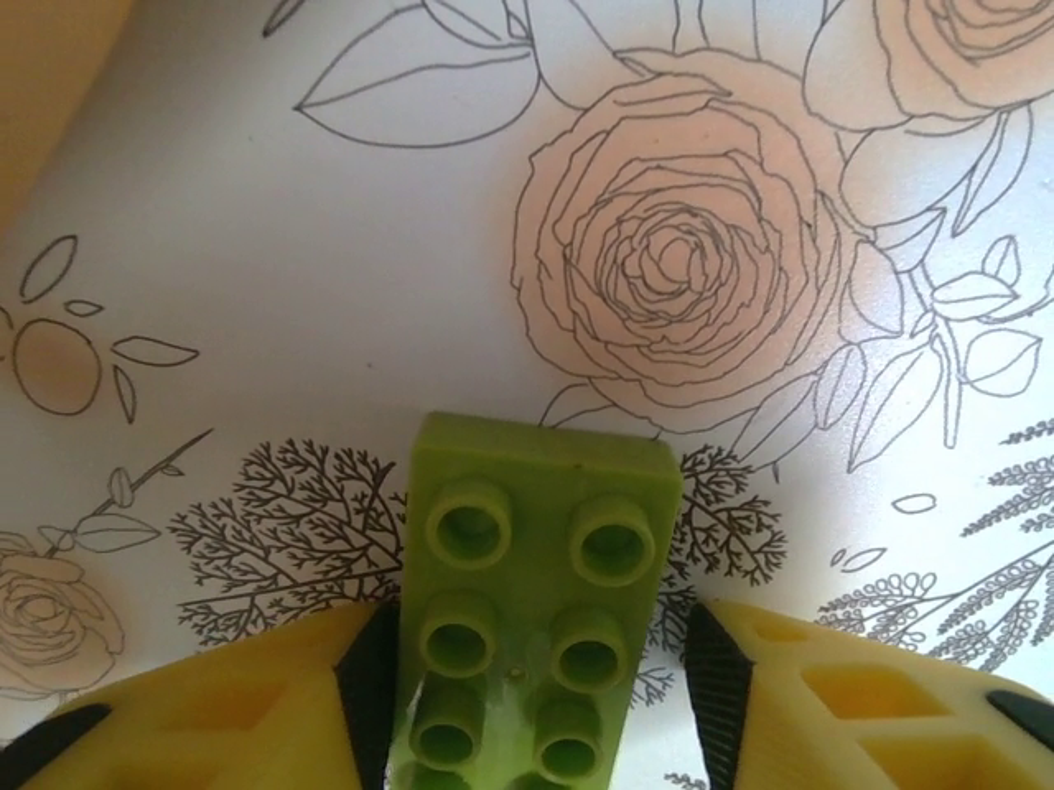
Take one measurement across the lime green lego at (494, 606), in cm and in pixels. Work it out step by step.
Actual size ~ 3.1 cm
Opposite edges: (403, 600), (647, 618)
Size in the image = sqrt((647 - 403)**2 + (618 - 600)**2) = 245 px
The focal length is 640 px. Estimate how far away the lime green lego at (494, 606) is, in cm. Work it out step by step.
Depth = focal length * actual size / size in the image = 640 * 3.1 / 245 = 8.1 cm
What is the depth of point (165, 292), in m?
0.076
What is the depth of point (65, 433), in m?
0.083
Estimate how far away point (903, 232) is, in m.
0.072
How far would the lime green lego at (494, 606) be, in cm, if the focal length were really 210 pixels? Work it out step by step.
Depth = focal length * actual size / size in the image = 210 * 3.1 / 245 = 2.7 cm
